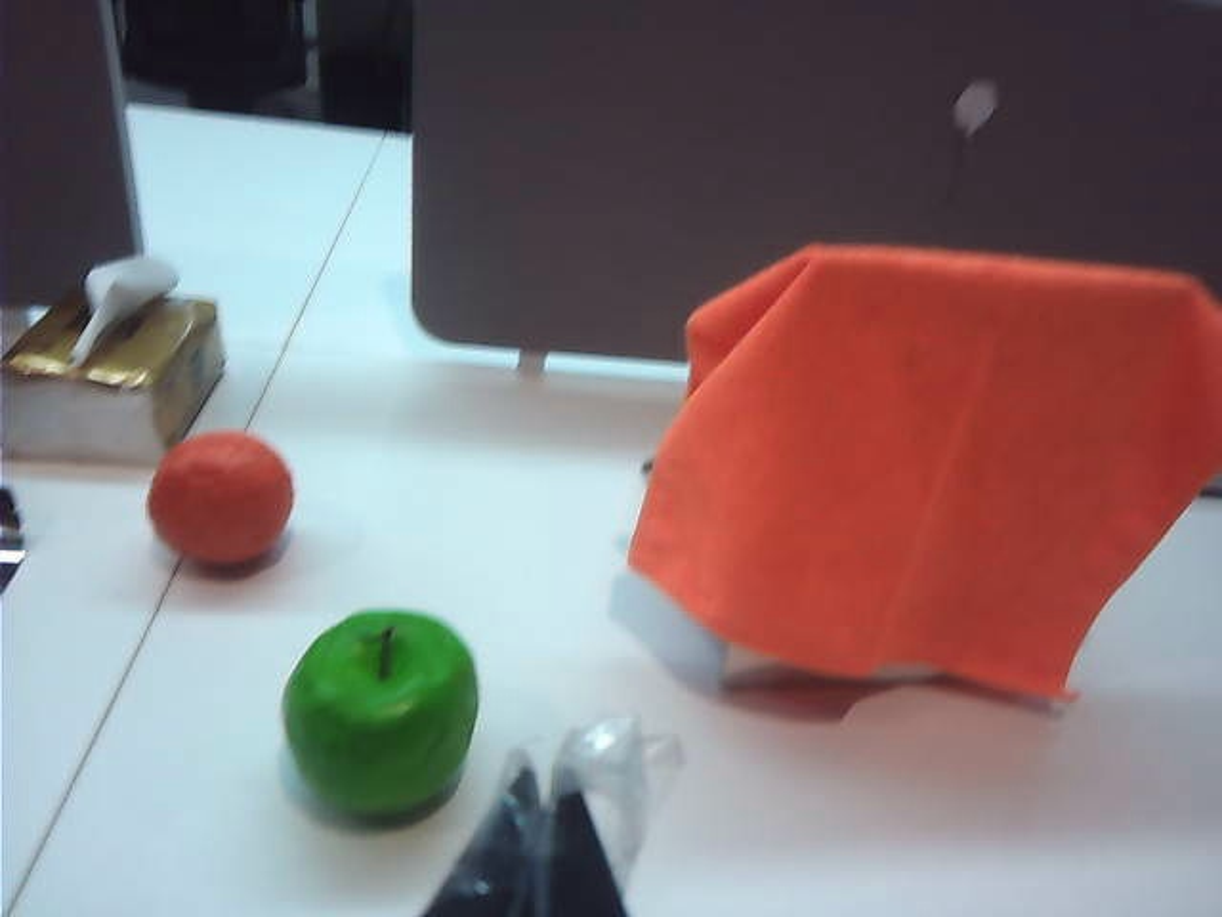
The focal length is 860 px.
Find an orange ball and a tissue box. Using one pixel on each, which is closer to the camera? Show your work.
Orange ball: at (222, 486), depth ≈ 45.2 cm
Tissue box: at (125, 405), depth ≈ 53.2 cm
Compare the depths: 45.2 < 53.2
Answer: orange ball
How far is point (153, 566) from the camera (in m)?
0.483
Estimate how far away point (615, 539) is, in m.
0.563
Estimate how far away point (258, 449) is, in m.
0.474
